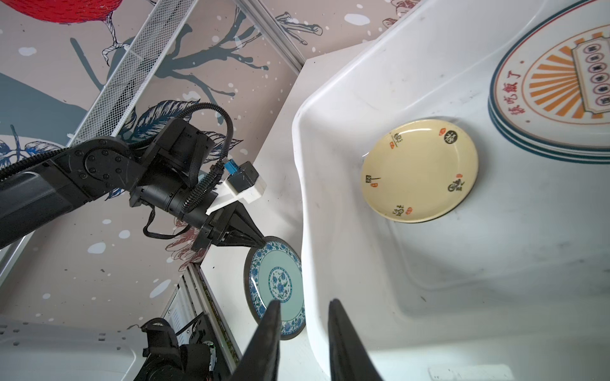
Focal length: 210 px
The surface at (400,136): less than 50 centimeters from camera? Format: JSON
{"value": true}
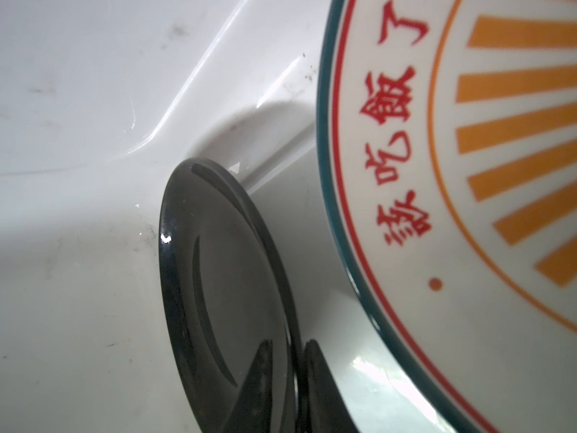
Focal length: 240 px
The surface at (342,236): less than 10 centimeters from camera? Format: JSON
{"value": true}
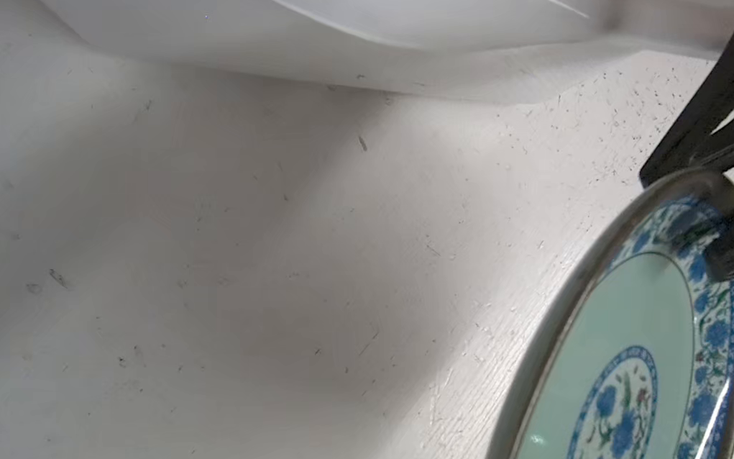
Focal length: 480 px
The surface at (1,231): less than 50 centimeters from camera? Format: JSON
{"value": true}
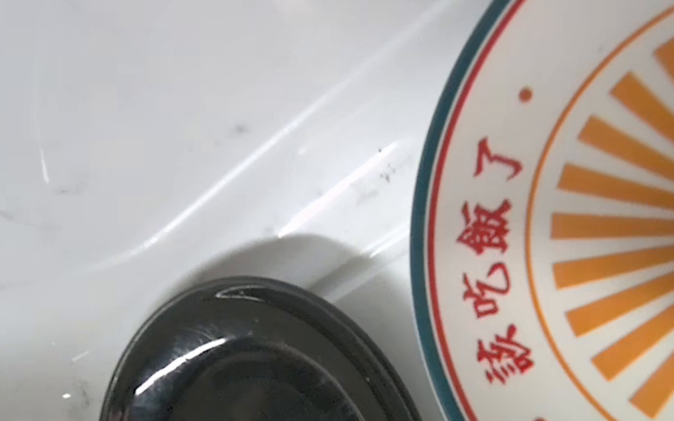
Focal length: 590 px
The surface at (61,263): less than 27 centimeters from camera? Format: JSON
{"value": true}
